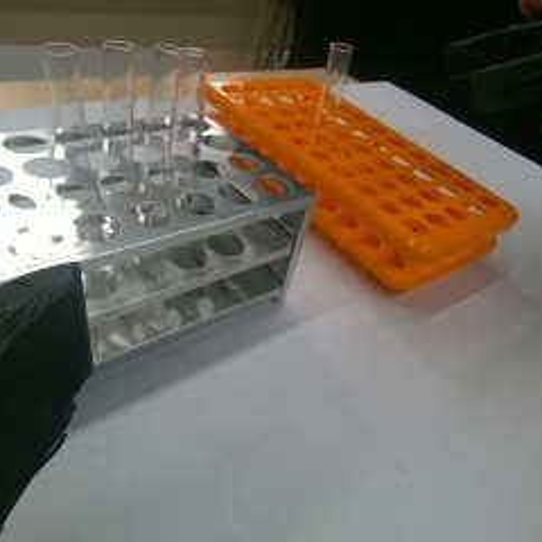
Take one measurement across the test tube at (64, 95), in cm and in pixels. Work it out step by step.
Actual size ≈ 4.4 cm
Edges: (59, 44), (70, 141)
Size in pixels = √((70 - 59)² + (141 - 44)²) = 98 px
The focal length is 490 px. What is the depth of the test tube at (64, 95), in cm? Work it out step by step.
Depth = focal length × actual size / size in pixels = 490 × 4.4 / 98 = 22.0 cm
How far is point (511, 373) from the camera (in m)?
0.291
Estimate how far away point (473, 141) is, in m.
0.593
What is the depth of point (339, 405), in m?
0.245
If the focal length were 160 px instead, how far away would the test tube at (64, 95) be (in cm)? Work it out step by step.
Depth = focal length × actual size / size in pixels = 160 × 4.4 / 98 = 7.2 cm
